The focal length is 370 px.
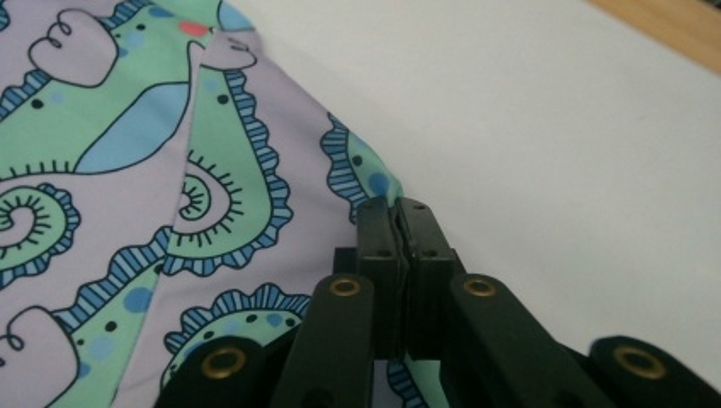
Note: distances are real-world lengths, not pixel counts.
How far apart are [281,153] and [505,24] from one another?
5.13 inches

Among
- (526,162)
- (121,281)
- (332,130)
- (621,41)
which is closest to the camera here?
(121,281)

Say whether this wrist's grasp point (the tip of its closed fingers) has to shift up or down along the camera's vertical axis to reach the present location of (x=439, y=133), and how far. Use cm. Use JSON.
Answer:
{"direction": "up", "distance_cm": 3.4}

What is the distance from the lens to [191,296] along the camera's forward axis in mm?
91

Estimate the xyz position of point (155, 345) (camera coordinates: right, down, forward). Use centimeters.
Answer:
(-4.8, 3.4, 8.7)

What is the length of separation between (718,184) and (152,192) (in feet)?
0.727

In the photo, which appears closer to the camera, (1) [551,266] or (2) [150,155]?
(2) [150,155]

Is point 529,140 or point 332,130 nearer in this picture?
point 332,130

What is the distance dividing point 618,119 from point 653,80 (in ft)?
0.121

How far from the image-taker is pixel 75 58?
10.9 cm

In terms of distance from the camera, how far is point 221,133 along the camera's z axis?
4.27 inches

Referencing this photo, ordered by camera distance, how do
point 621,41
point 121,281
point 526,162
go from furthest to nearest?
point 621,41
point 526,162
point 121,281

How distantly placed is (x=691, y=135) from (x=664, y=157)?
0.92 inches

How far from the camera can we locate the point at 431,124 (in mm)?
143

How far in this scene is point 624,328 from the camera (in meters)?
0.128

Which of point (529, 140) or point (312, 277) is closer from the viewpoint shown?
point (312, 277)

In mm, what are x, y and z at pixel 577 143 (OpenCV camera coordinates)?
(91, -25, 154)

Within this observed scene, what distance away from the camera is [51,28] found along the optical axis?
111mm

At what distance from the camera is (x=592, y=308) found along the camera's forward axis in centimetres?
12.9

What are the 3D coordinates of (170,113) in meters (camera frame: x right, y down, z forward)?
(-0.056, -0.027, 0.109)

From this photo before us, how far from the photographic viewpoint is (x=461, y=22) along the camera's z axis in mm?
167

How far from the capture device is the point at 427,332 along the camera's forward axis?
0.078m

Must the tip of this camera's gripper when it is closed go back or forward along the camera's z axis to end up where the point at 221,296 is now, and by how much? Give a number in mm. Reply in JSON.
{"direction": "back", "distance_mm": 21}

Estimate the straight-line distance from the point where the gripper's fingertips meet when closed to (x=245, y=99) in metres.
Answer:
0.059

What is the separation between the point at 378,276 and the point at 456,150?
0.266 ft

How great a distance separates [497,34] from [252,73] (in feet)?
0.375

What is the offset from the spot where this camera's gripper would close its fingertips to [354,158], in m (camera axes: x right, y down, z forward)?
(-0.010, -0.020, 0.000)
